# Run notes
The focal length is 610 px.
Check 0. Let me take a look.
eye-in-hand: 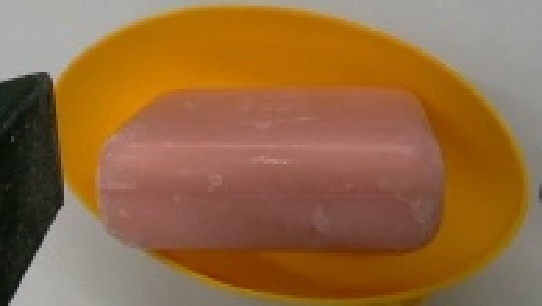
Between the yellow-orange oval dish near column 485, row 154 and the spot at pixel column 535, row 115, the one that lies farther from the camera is the spot at pixel column 535, row 115.
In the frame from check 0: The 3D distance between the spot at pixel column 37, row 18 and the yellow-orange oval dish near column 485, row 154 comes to 19.9 cm.
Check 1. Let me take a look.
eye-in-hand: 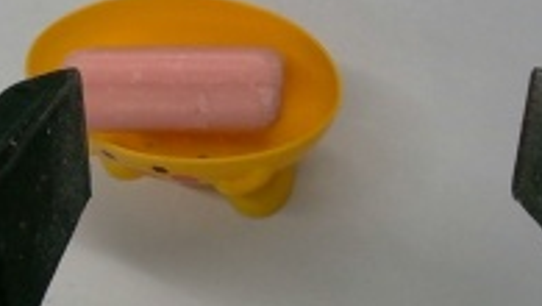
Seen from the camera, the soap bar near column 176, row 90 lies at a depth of 19.6 cm.
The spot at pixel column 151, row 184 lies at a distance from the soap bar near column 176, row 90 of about 7.7 cm.
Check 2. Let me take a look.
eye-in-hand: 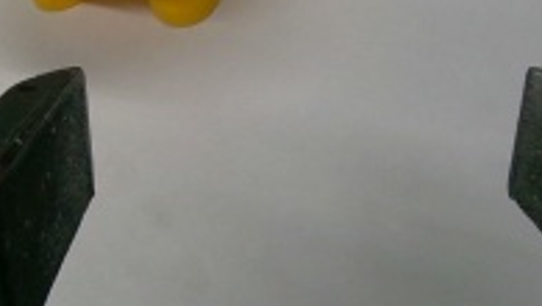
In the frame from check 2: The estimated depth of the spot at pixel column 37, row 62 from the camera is 23.9 cm.
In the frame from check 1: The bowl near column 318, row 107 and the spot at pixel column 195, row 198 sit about 7.3 cm from each other.
